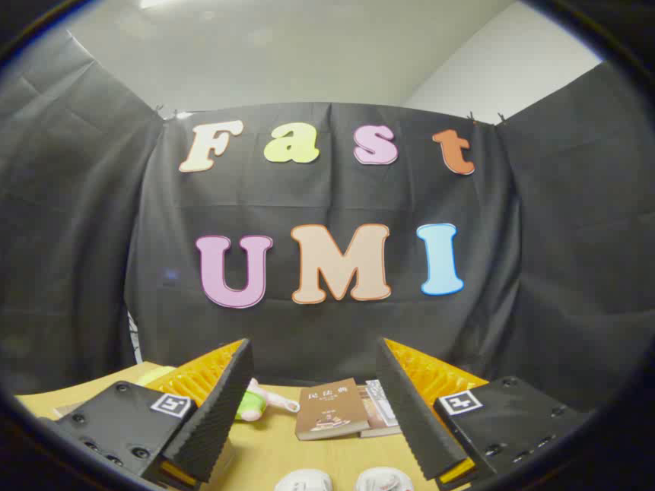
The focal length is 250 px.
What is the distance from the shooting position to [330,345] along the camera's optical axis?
88.6 centimetres

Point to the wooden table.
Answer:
(278, 457)

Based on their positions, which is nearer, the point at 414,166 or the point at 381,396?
the point at 381,396

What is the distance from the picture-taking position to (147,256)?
0.877 m

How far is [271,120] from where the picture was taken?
43.78 inches

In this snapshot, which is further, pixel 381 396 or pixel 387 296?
pixel 387 296

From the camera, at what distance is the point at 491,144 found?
1036 mm

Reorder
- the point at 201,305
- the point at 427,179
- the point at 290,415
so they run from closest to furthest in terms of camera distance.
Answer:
1. the point at 290,415
2. the point at 201,305
3. the point at 427,179

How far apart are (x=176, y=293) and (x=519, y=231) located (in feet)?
5.063

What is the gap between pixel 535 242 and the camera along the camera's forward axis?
0.818 metres

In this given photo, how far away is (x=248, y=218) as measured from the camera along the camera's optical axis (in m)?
0.987

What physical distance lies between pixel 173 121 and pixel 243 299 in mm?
1230

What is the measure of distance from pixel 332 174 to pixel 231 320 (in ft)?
2.640

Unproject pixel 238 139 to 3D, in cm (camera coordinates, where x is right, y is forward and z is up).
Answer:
(-43.9, 108.2, 60.6)

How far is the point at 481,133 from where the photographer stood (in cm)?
106.3

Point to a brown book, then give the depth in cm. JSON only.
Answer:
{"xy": [329, 410], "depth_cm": 49.6}

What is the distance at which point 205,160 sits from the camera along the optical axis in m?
1.048

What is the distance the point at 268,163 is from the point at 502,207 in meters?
1.105

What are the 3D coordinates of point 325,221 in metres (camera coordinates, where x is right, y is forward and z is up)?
(-0.006, 0.988, 0.109)
